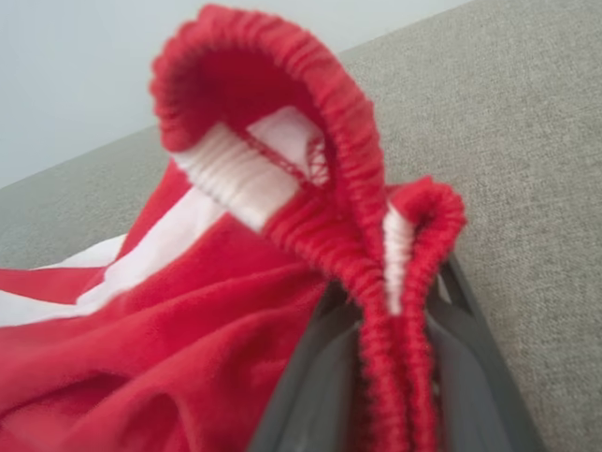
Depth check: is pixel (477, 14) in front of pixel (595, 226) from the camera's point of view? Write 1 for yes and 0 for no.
0
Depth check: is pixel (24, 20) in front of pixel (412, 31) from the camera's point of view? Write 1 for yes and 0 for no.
0
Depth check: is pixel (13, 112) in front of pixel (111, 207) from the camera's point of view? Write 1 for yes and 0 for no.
0
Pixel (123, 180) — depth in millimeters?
298 millimetres.
